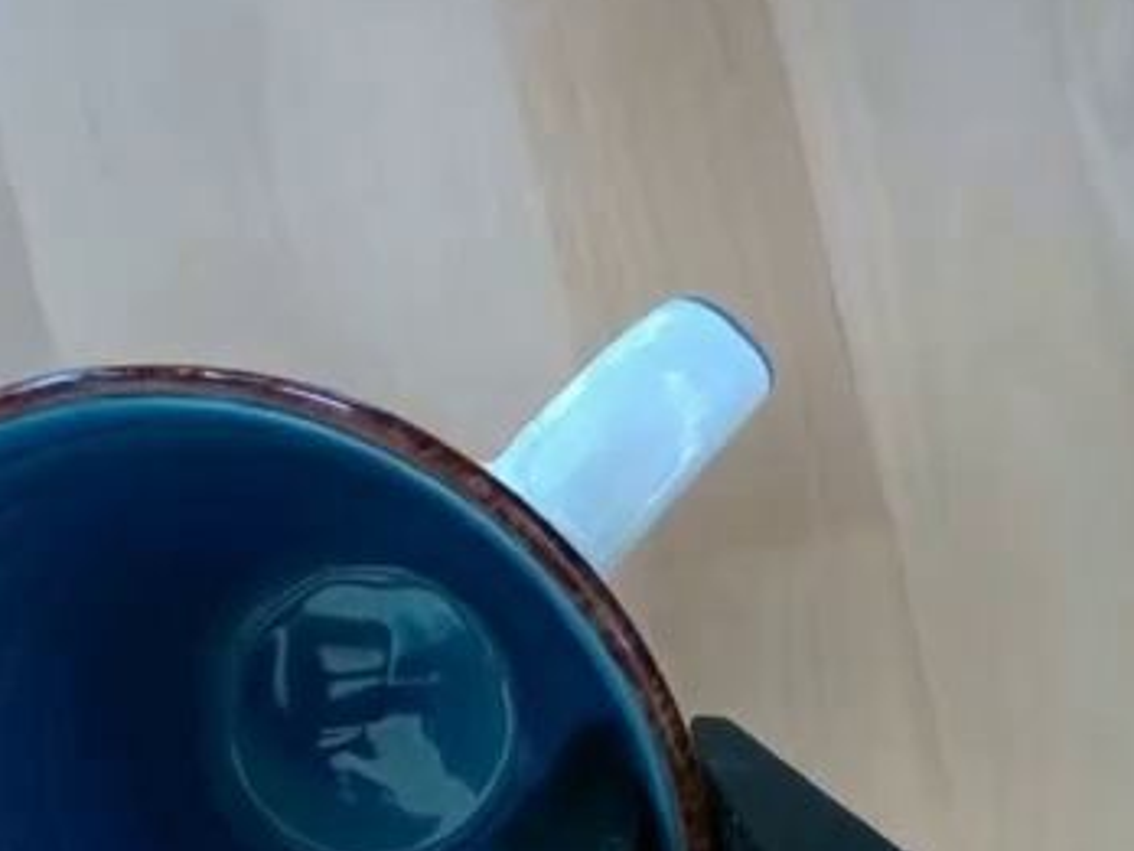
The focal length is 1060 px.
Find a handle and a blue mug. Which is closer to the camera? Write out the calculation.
Handle: pixel (627, 418), depth ≈ 11.0 cm
Blue mug: pixel (158, 764), depth ≈ 14.4 cm
Compare the depths: 11.0 < 14.4
Closer: handle
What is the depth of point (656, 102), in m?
0.188
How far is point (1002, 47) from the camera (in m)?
0.186
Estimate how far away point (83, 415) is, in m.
0.090
